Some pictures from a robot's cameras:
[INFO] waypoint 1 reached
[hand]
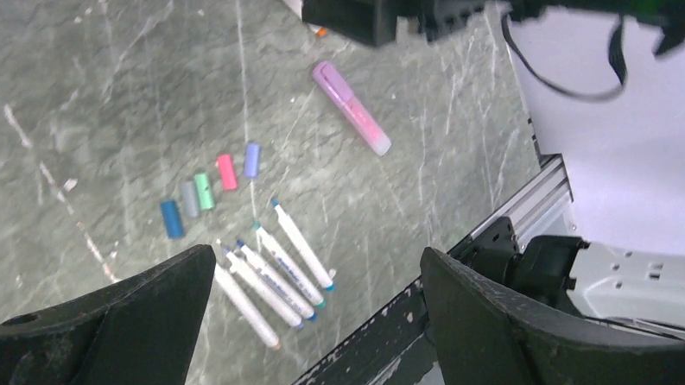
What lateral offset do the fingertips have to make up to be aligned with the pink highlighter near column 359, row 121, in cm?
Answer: 3.3 centimeters right, roughly.
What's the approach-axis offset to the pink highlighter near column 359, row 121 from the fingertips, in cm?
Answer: 24.2 centimeters in the pointing direction.
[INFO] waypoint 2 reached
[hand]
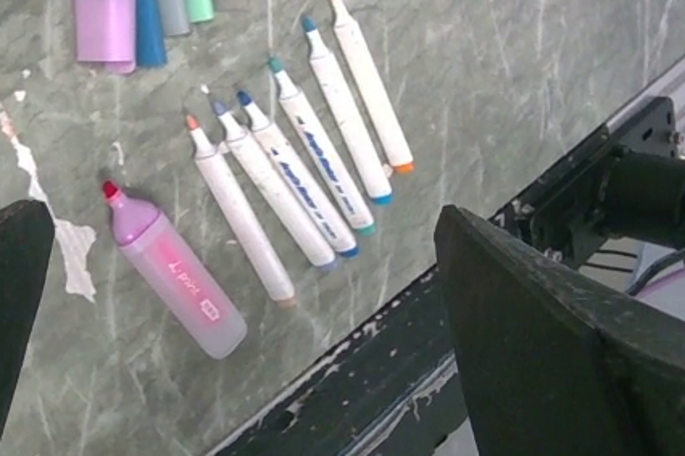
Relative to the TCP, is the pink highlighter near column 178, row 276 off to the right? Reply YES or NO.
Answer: NO
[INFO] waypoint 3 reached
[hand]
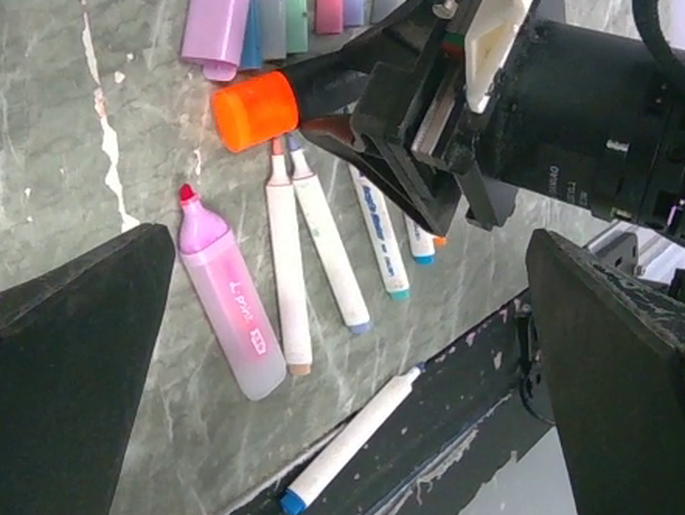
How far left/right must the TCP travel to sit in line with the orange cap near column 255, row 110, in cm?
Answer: I'd say 4.4 centimeters left.
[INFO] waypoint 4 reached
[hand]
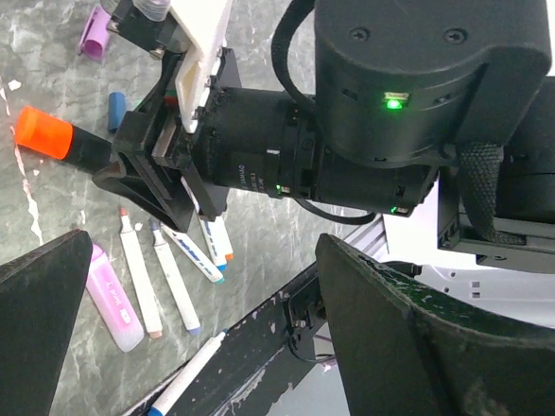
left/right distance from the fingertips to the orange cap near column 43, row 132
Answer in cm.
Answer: That's 11.1 centimeters left.
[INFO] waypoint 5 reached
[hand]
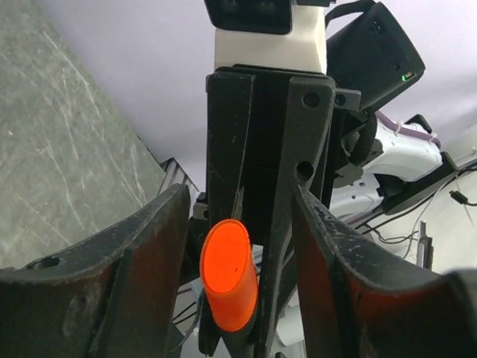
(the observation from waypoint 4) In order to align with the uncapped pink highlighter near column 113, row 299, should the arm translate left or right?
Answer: Left!
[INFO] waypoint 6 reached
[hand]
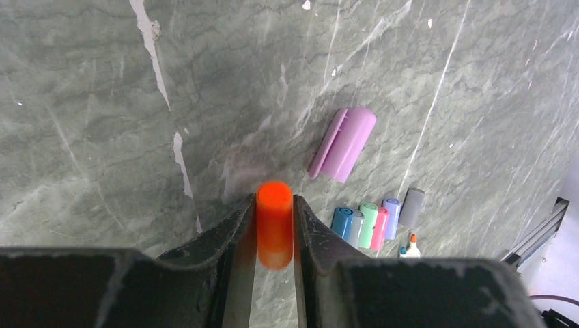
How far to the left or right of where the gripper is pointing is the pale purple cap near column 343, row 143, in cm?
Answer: Estimate: 3.4 centimeters right.
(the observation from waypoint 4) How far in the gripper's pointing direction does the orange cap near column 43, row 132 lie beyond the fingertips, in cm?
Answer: Roughly 11.8 centimeters ahead of the tips.
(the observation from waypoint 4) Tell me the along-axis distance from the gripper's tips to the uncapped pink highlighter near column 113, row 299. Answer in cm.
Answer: Roughly 4.8 centimeters ahead of the tips.
